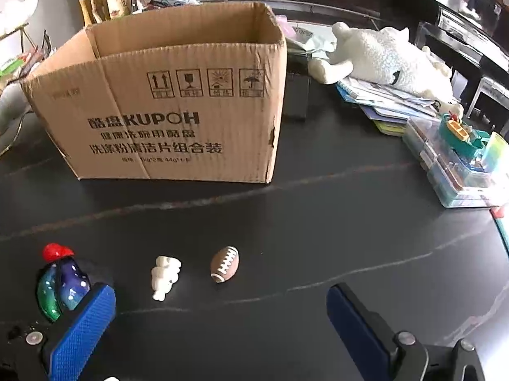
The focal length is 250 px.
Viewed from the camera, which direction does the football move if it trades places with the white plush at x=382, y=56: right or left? right
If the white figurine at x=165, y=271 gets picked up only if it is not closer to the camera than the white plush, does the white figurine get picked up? no
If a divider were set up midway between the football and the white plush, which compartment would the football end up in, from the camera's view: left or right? left
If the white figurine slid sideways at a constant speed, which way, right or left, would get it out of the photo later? right
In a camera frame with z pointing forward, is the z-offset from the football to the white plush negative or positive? positive
